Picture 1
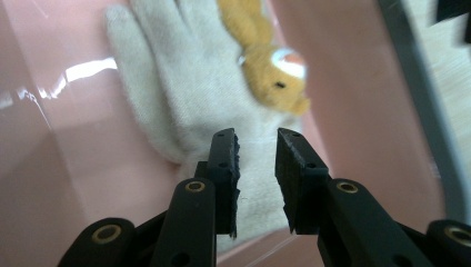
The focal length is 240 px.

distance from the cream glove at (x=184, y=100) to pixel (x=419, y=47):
12.4 cm
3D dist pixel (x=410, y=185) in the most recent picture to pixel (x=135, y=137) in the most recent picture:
17.3 cm
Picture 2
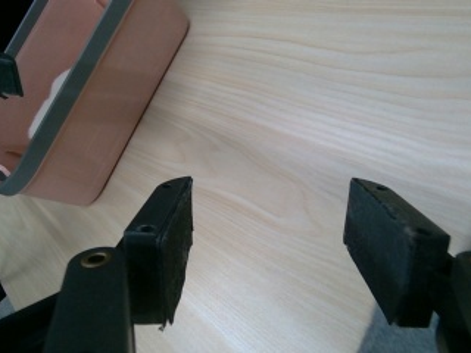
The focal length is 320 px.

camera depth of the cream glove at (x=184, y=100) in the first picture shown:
11.4 cm
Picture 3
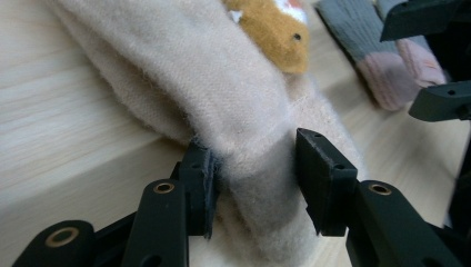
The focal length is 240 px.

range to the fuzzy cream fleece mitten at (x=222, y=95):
7.5 cm
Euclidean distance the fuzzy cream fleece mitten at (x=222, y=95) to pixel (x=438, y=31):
16.9 cm
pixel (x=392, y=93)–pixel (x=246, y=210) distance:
18.4 cm
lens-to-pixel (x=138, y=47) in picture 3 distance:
7.0 cm
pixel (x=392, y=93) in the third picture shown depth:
19.9 cm
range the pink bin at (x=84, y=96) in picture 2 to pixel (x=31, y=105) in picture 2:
18.3 cm
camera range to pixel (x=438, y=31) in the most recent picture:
15.6 cm
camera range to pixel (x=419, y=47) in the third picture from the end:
12.4 cm
